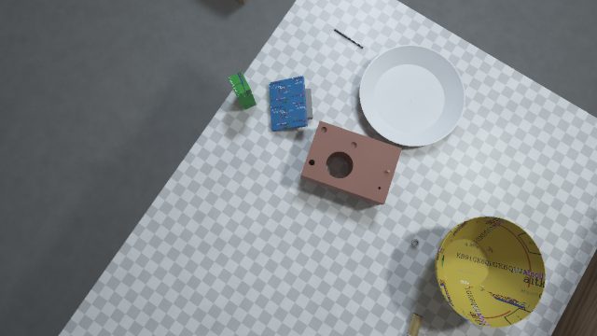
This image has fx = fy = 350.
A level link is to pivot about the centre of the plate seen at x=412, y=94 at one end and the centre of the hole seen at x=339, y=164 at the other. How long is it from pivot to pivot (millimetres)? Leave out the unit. 210
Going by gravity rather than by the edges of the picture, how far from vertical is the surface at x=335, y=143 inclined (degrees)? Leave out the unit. 90
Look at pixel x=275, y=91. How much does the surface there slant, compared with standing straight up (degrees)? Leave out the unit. 70
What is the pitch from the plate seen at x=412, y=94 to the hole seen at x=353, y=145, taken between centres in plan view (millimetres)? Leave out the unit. 166
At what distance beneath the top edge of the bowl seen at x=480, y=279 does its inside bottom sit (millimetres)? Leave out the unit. 90
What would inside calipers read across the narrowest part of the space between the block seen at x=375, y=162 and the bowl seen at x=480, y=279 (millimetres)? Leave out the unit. 113
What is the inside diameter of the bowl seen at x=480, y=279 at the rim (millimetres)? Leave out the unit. 177
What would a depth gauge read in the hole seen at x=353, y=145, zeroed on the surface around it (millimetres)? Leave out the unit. 5
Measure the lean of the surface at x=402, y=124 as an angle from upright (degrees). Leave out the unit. 90
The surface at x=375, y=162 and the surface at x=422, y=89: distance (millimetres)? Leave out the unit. 204
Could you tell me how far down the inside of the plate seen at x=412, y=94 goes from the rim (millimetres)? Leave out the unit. 21
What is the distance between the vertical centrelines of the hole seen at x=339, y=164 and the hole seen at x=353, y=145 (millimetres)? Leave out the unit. 45
